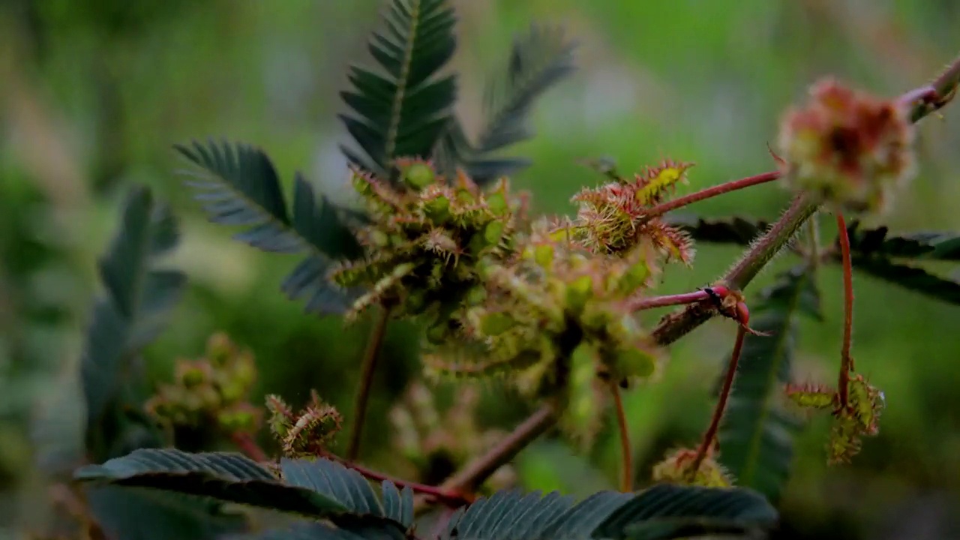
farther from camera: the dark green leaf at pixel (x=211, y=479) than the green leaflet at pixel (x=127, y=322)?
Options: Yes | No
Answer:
No
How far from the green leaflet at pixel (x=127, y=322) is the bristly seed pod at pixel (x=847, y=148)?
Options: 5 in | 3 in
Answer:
5 in
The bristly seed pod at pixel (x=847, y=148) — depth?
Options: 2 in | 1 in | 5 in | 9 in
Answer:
5 in
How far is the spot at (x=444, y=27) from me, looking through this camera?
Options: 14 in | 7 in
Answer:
7 in
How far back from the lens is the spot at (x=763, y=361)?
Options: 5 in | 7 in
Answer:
7 in
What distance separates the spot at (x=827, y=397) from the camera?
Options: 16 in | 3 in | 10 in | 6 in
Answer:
6 in
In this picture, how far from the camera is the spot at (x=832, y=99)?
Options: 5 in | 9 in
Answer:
5 in
